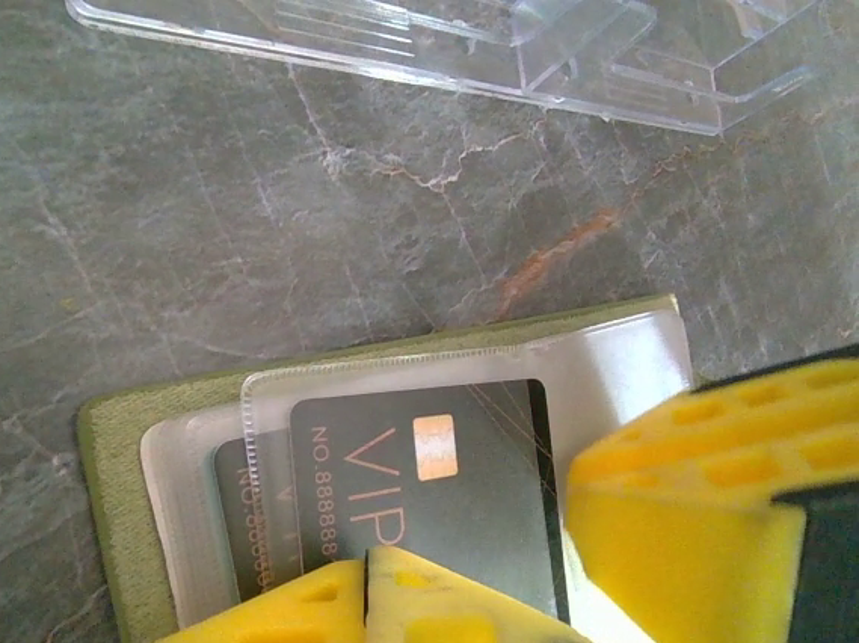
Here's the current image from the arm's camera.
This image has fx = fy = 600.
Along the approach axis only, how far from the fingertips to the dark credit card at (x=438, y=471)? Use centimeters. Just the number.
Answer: 2.0
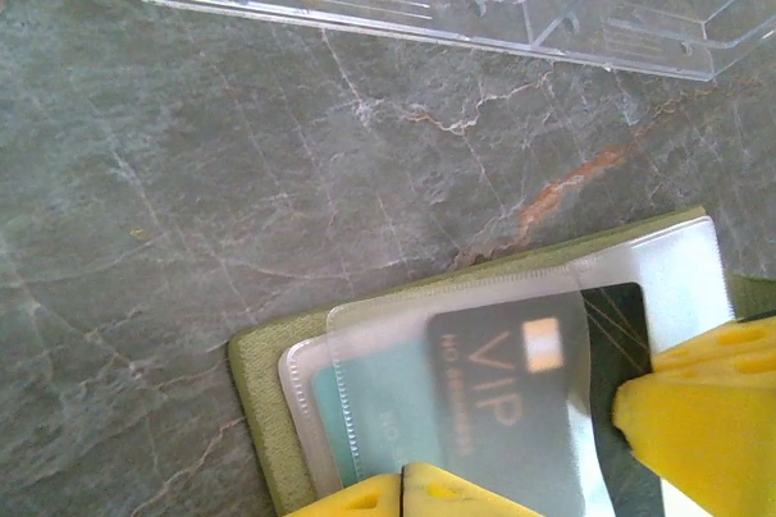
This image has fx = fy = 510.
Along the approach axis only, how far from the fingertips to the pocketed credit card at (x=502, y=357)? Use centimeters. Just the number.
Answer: 2.6
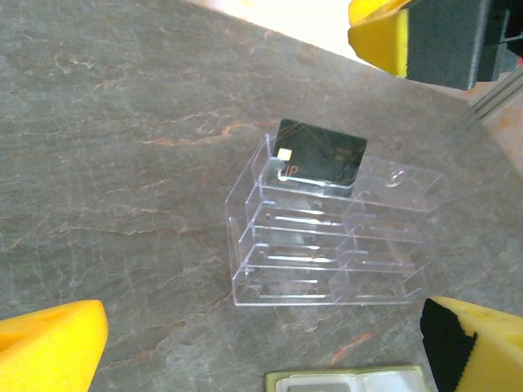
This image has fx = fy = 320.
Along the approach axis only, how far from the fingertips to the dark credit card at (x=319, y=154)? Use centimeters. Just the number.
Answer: 18.4
